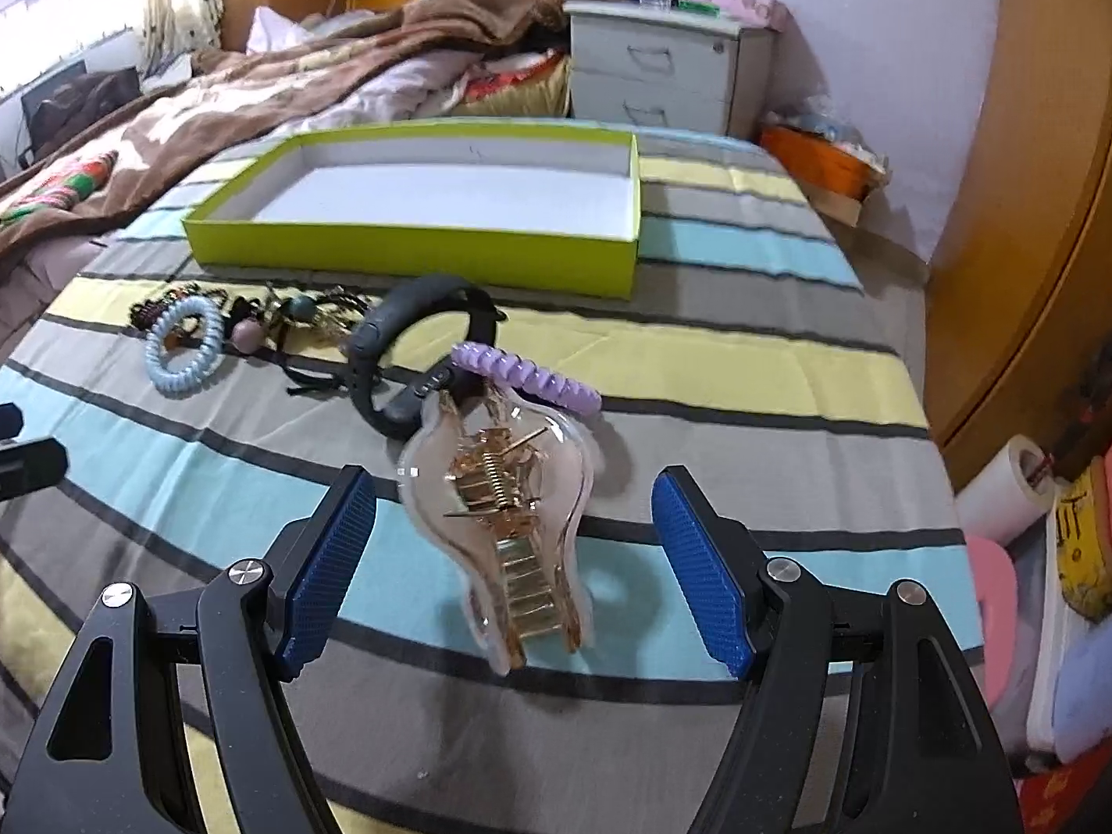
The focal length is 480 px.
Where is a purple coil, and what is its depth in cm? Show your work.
Position in the image: (526, 374)
Opposite edges: (453, 346), (600, 411)
Size in pixels = sqrt((600 - 453)**2 + (411 - 346)**2) = 161 px
Real size ~ 5.1 cm
Depth = focal length * real size / size in pixels = 480 * 5.1 / 161 = 15.2 cm
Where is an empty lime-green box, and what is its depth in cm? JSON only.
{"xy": [420, 240], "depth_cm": 22.2}
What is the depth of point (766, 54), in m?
0.900
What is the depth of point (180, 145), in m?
0.616
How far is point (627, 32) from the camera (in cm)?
83.2
